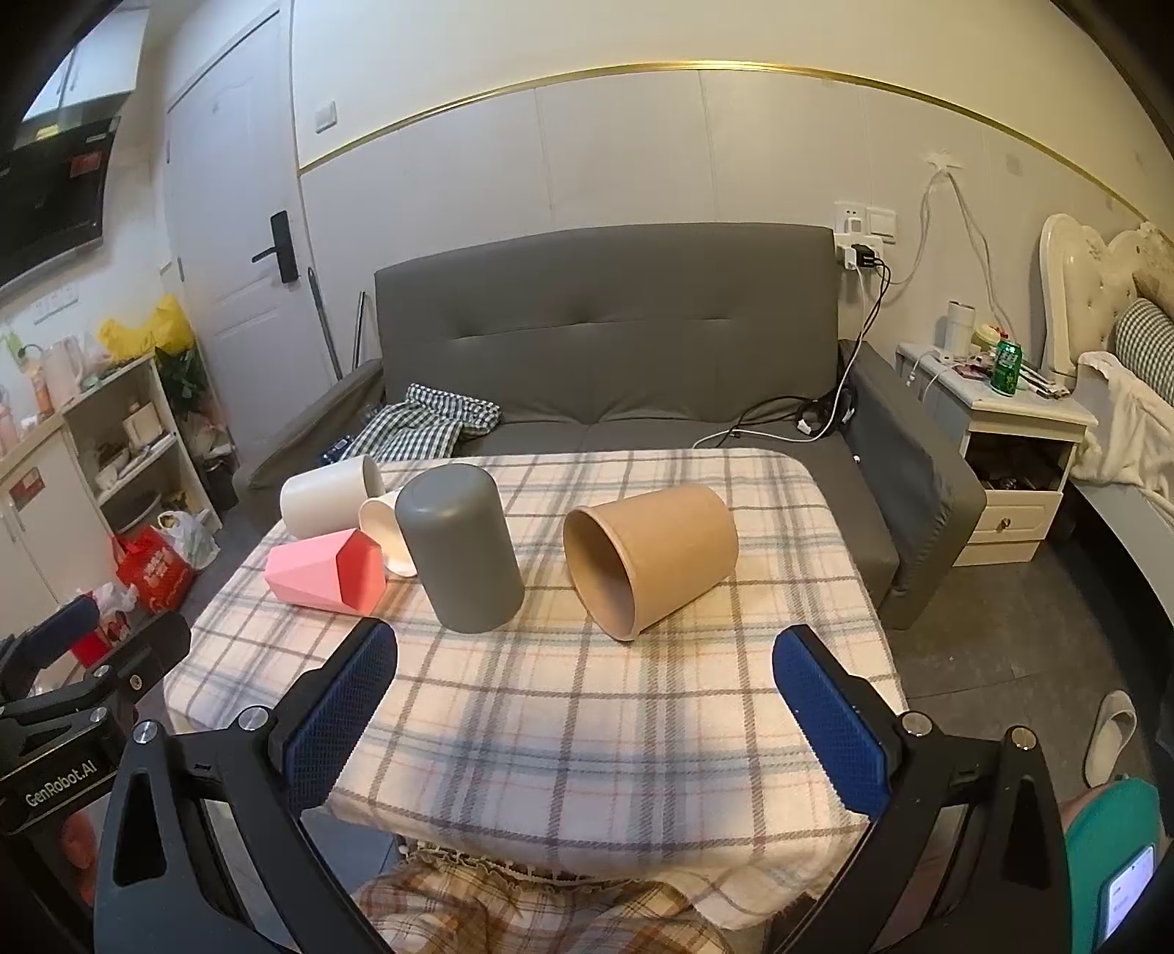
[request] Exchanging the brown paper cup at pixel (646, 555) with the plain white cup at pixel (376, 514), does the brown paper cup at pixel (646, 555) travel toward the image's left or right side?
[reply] left
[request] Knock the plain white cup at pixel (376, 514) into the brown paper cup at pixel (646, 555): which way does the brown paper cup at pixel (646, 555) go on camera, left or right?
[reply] right
